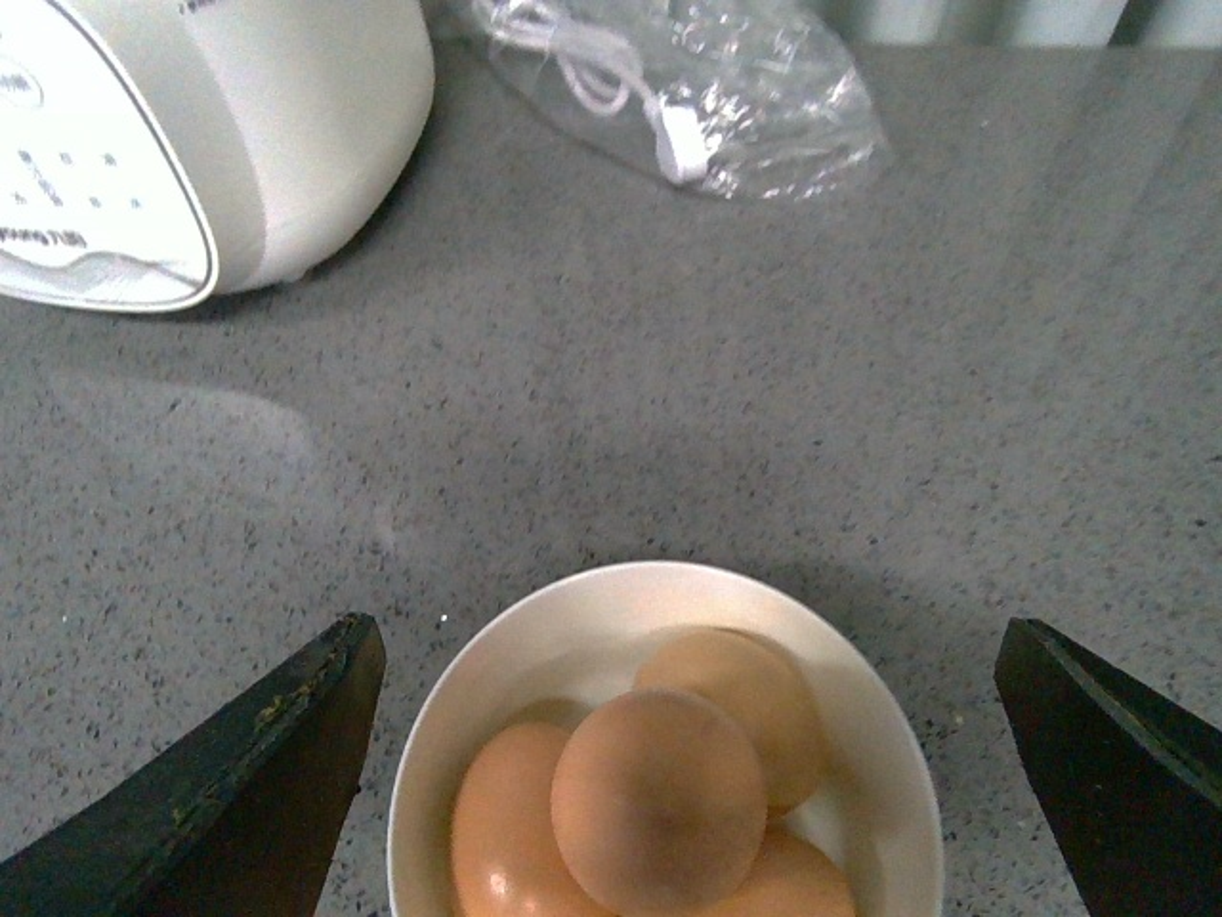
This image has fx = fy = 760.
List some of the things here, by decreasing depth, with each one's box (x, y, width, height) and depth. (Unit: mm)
- white cable: [472, 0, 236, 183], 411 mm
- clear plastic bag: [449, 0, 437, 199], 351 mm
- white rice cooker: [0, 0, 433, 311], 246 mm
- white bowl: [388, 562, 555, 355], 204 mm
- brown egg: [634, 629, 191, 187], 182 mm
- brown egg: [451, 722, 160, 195], 163 mm
- brown egg: [552, 690, 214, 223], 134 mm

